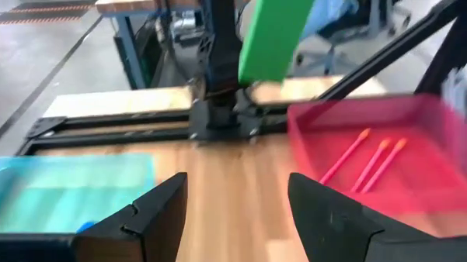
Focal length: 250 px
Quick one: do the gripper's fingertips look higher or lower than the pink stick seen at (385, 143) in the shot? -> lower
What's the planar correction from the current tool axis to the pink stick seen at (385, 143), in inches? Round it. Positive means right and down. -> 11, 4
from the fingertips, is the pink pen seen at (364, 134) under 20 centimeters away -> no
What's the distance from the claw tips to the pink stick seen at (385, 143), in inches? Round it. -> 17
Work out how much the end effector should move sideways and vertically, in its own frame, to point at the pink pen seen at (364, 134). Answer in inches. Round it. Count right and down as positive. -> 10, 3
